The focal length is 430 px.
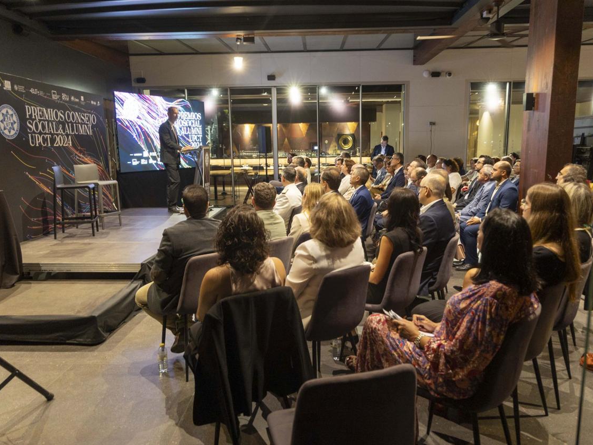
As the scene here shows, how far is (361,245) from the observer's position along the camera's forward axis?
8.98 feet

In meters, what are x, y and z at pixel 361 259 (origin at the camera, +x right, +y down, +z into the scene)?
(0.39, 0.22, 2.60)

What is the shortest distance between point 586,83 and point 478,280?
36.0ft

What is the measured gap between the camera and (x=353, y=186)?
18.7 feet

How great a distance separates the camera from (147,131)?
8800mm

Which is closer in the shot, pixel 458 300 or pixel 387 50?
pixel 458 300

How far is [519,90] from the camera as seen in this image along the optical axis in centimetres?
1029

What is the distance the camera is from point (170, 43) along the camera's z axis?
9236 mm

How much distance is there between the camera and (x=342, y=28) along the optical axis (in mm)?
6933

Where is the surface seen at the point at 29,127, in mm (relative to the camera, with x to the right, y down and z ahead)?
(-3703, -1320, 6051)

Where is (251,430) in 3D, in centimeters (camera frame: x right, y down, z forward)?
(-24, 112, 233)

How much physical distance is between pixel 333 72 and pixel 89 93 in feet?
17.8

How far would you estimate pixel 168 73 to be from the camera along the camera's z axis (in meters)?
10.5

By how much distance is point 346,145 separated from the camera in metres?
11.2

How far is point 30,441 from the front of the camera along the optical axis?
2.31 m

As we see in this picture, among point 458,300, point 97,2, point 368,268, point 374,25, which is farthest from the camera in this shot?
point 374,25

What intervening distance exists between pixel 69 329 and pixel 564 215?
11.6ft

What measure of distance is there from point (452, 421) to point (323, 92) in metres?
9.45

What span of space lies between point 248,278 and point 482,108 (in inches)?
399

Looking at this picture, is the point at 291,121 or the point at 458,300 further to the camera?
the point at 291,121

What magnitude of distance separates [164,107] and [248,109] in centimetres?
234

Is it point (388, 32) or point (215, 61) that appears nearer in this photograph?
point (388, 32)

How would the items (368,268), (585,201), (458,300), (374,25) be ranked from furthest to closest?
(374,25) > (585,201) > (368,268) > (458,300)
